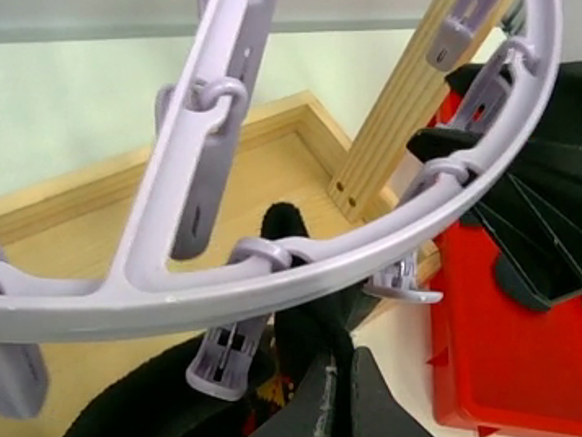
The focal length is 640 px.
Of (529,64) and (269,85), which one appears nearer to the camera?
(529,64)

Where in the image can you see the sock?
[282,219]

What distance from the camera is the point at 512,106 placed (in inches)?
8.04

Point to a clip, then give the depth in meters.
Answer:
(225,361), 0.183 meters

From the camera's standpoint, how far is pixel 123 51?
0.722 metres

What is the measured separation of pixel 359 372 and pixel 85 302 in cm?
5.4

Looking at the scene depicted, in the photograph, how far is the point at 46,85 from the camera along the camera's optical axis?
2.192 ft

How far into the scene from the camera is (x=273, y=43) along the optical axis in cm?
79.8

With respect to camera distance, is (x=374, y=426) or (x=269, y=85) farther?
(x=269, y=85)

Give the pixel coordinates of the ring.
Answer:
[307, 274]

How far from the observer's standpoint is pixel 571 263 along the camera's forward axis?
0.704ft

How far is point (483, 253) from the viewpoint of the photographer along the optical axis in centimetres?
70.1

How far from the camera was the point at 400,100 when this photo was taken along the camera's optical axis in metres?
0.546

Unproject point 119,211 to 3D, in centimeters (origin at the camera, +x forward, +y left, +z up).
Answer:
(60.4, 15.5, 0.5)

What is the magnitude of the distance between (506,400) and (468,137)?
0.468 meters

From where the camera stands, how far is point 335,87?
788mm

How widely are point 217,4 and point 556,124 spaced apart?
132 millimetres

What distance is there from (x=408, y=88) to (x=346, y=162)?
12.7 cm

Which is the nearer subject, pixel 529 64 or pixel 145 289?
pixel 145 289

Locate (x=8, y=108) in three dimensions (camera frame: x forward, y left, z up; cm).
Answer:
(64.1, 26.6, 10.2)
